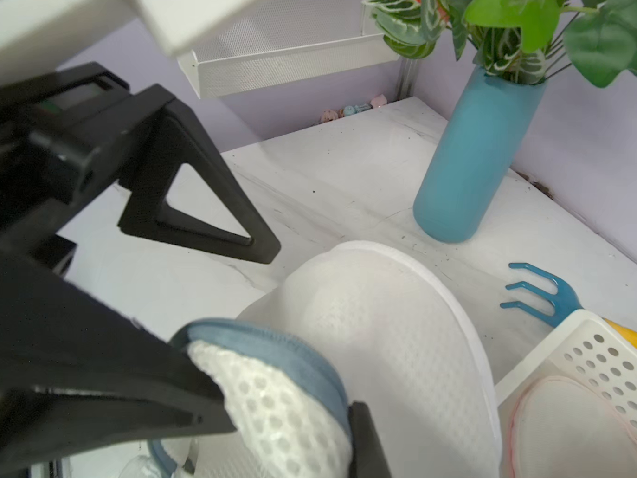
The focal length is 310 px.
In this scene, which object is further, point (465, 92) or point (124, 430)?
point (465, 92)

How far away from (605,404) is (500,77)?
1.079 feet

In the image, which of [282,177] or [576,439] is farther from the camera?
[282,177]

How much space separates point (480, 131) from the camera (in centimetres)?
32.5

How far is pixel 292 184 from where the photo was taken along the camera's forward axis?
0.517 m

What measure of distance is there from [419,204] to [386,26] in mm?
236

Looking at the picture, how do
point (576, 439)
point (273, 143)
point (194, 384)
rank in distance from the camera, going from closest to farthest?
1. point (194, 384)
2. point (576, 439)
3. point (273, 143)

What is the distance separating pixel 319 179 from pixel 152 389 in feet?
1.540

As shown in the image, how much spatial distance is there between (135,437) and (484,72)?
36.4 cm

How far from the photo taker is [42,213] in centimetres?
10.2

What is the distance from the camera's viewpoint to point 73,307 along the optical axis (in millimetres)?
69

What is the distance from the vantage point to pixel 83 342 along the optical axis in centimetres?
6.7

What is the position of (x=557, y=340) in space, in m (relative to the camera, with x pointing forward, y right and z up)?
(0.278, 0.226, -0.089)

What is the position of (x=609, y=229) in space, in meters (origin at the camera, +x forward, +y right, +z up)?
(0.453, 0.452, 0.013)

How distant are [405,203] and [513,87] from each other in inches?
9.06

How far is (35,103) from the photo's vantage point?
100 mm

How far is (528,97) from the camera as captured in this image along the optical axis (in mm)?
292

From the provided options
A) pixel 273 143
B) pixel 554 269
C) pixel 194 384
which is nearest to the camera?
pixel 194 384

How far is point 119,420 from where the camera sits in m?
0.092

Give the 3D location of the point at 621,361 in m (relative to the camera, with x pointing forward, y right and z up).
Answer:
(0.282, 0.296, -0.111)

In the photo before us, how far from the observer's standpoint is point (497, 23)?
17.4 cm

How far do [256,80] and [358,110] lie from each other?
335mm
